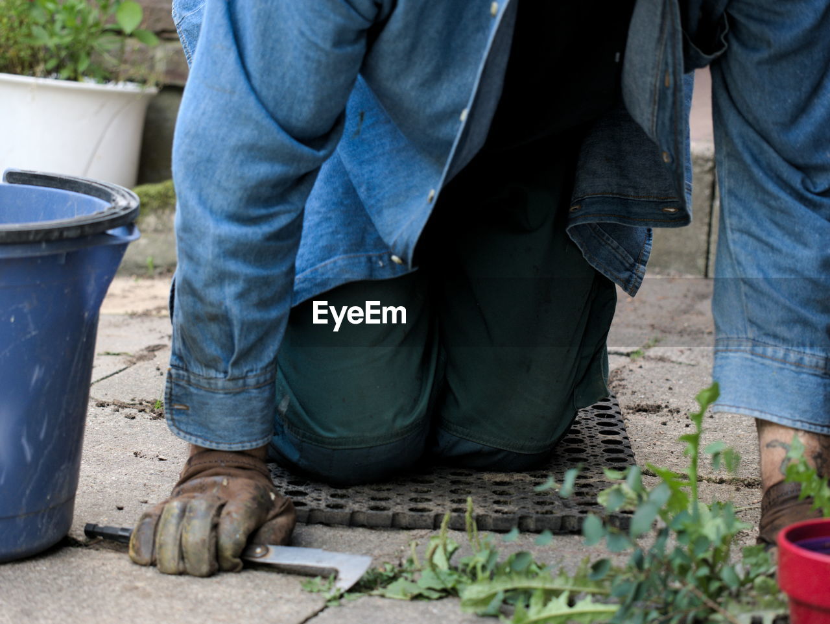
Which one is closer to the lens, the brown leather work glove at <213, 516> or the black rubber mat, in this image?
brown leather work glove
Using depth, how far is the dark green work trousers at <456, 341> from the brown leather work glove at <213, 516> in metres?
0.40
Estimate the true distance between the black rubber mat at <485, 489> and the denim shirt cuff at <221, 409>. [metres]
0.31
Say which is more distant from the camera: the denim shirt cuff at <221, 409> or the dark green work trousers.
dark green work trousers
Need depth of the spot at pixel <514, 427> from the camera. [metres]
1.63
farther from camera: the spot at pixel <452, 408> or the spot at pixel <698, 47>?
spot at pixel <452, 408>
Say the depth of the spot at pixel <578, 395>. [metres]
1.68
